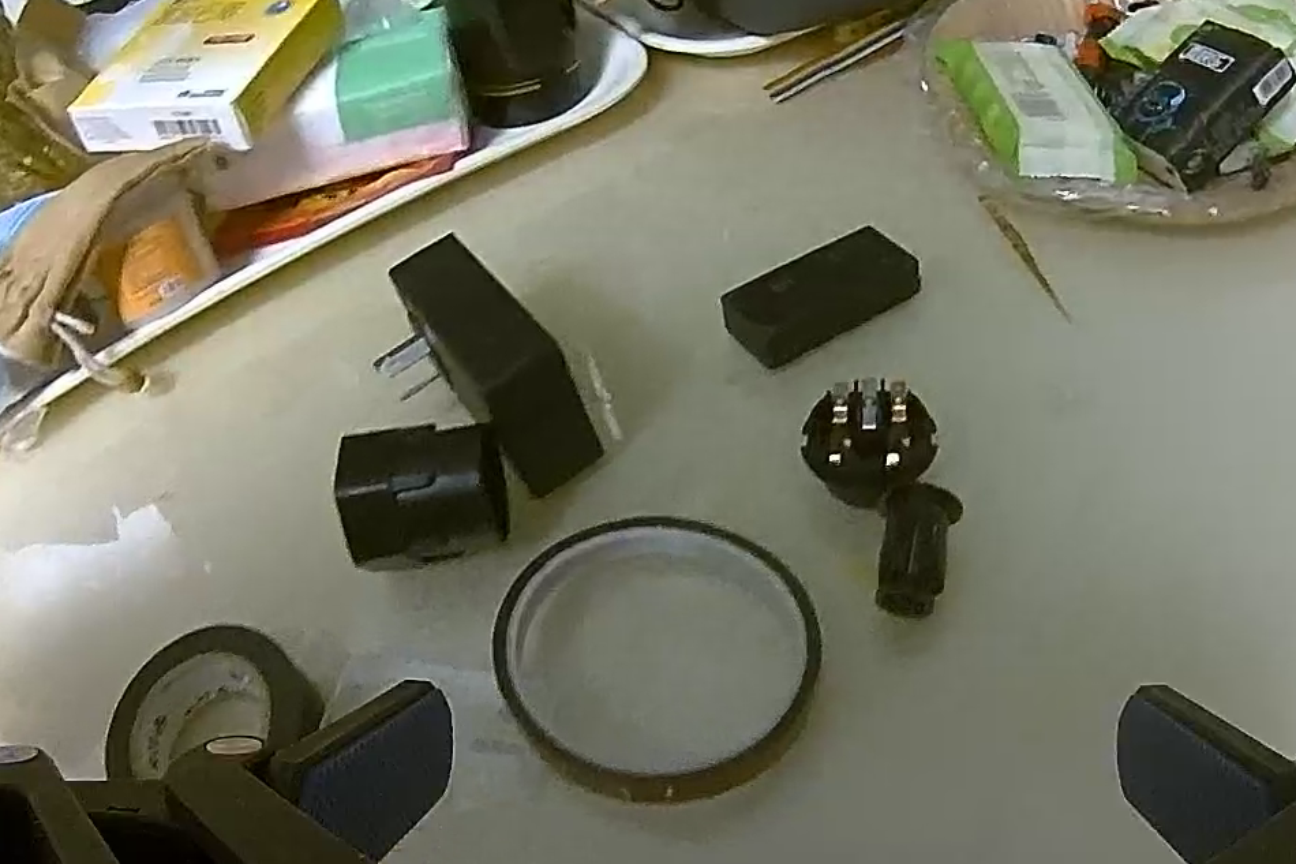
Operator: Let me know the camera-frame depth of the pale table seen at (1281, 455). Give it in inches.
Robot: approx. 12.2 in
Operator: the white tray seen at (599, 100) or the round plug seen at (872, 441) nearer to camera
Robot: the round plug
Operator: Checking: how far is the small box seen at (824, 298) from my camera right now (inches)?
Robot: approx. 14.3 in
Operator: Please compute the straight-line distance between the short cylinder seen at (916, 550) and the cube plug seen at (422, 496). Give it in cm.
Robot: approx. 14.4 cm
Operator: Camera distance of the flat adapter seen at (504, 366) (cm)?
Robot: approx. 29.2 cm
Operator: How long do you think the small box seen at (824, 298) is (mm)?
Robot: approx. 73 mm
